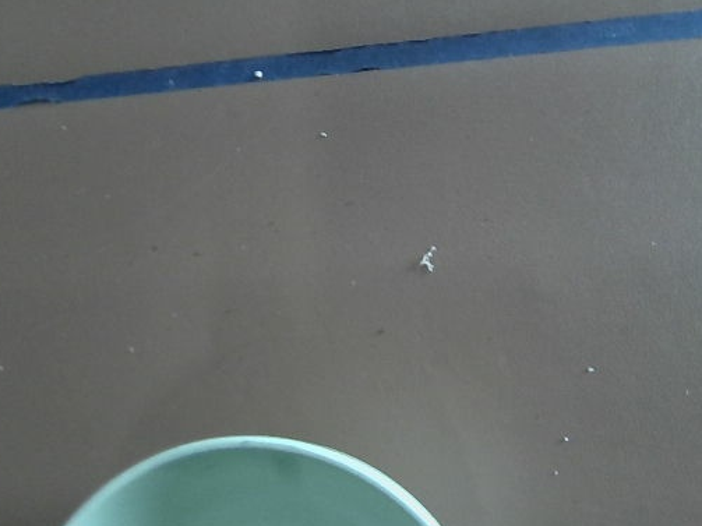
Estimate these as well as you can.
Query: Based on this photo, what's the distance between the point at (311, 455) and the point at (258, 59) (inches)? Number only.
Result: 5.7
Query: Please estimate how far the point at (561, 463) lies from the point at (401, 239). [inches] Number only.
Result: 3.6
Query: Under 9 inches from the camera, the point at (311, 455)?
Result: yes
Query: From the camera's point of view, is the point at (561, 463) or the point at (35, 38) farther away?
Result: point at (35, 38)
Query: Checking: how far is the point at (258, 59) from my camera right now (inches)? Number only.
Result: 9.5
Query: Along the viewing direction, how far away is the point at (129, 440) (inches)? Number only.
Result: 9.3
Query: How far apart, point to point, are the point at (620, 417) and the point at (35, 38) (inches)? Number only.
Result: 10.2
